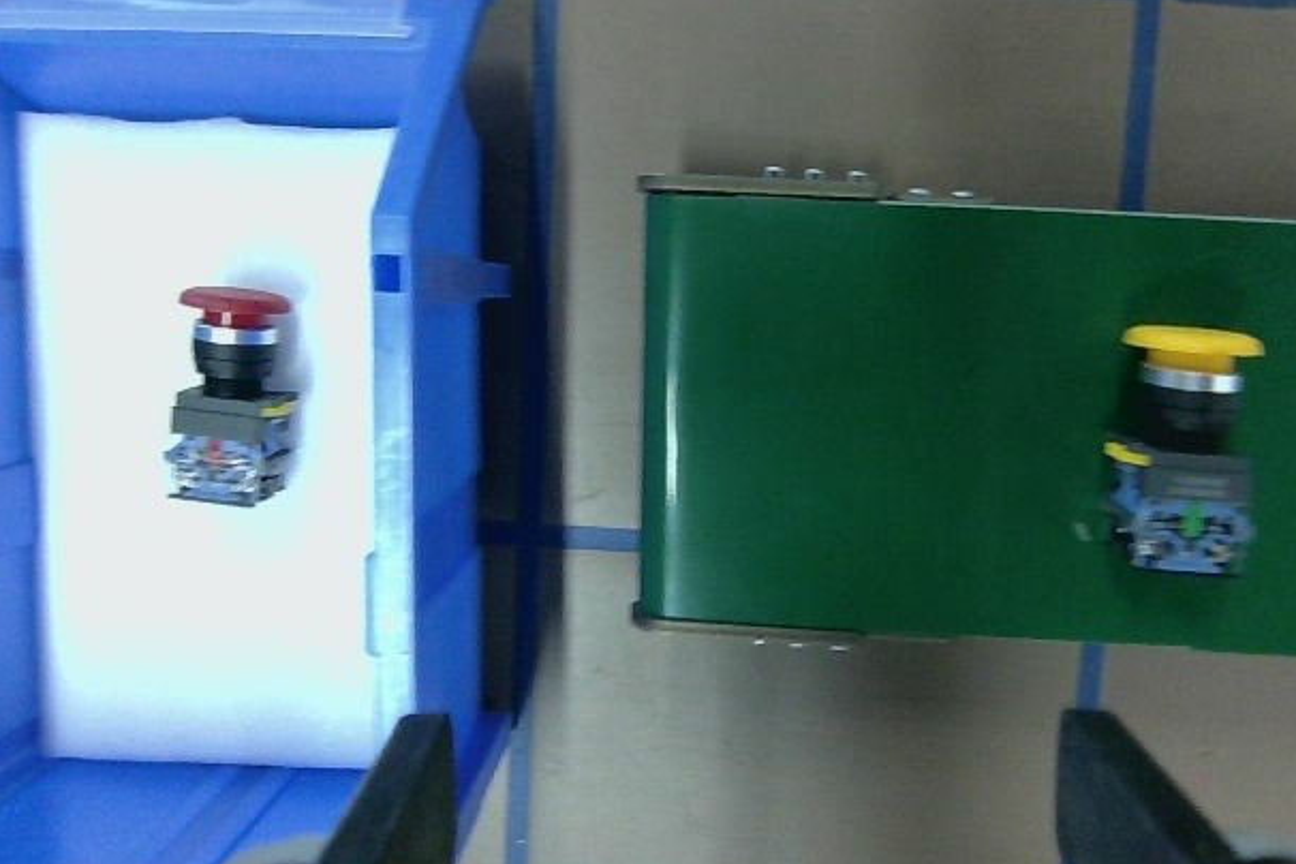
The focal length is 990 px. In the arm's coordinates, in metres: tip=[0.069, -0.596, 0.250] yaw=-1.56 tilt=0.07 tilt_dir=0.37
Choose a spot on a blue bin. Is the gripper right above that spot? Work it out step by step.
Blue bin: at (281, 50)
Going straight down, the gripper lands at: (741, 515)
Gap right in the picture ≈ -0.154 m
Gap up in the picture ≈ 0.164 m
Picture right, in the arm's axes = (cos(yaw), sin(yaw)) = (cos(-1.56), sin(-1.56)) = (0.011, -1.000)
Picture up, in the arm's axes = (-sin(yaw), cos(yaw)) = (1.000, 0.011)
Move = gap right · picture right + gap up · picture up = -0.154 · (0.011, -1.000) + 0.164 · (1.000, 0.011) = (0.162, 0.156) m
Target = tip + move = (0.069, -0.596) + (0.162, 0.156) = (0.231, -0.440) m
Length of the move = √(0.162² + 0.156²) = 0.225 m
Lined up (within 0.02 m)? 0.225 ≥ 0.02, so no
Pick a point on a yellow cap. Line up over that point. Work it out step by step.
Yellow cap: at (1188, 349)
Going straight down, the gripper lands at: (741, 515)
Gap right in the picture ≈ 0.150 m
Gap up in the picture ≈ 0.055 m
Picture right, in the arm's axes = (cos(yaw), sin(yaw)) = (cos(-1.56), sin(-1.56)) = (0.011, -1.000)
Picture up, in the arm's axes = (-sin(yaw), cos(yaw)) = (1.000, 0.011)
Move = gap right · picture right + gap up · picture up = 0.150 · (0.011, -1.000) + 0.055 · (1.000, 0.011) = (0.057, -0.149) m
Target = tip + move = (0.069, -0.596) + (0.057, -0.149) = (0.126, -0.745) m
Length of the move = √(0.057² + (-0.149)²) = 0.160 m
Lined up already (within 0.02 m)? 0.160 ≥ 0.02, so no
